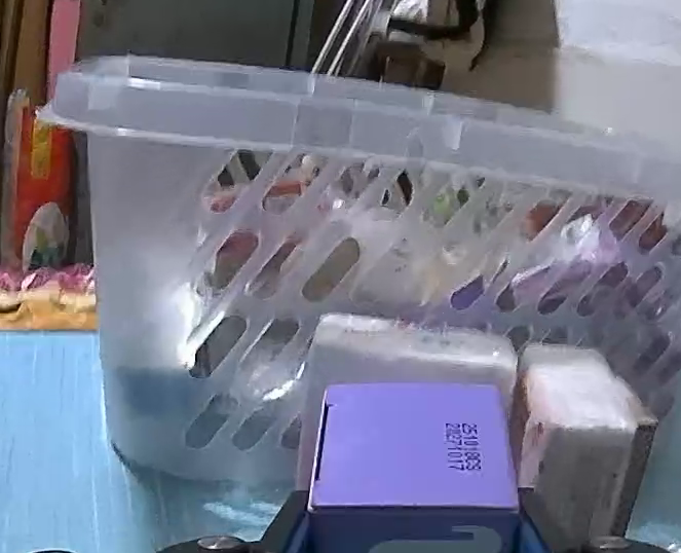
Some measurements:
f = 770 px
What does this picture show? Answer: A gripper is at a purple box with printed numbers on it, in front of a translucent plastic basket full of assorted items on a light blue surface.
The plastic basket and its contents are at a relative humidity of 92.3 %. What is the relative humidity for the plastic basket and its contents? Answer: The relative humidity is 92.3 %.
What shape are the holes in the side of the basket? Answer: The holes are elongated slanted slots with rounded ends.
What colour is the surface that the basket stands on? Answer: The surface is light blue.
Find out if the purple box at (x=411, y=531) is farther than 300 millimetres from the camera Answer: Nope
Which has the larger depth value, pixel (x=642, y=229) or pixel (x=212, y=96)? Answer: Pixel (x=642, y=229)
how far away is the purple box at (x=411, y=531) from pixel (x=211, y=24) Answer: 2681 millimetres
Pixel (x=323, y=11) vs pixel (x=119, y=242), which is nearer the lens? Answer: Pixel (x=119, y=242)
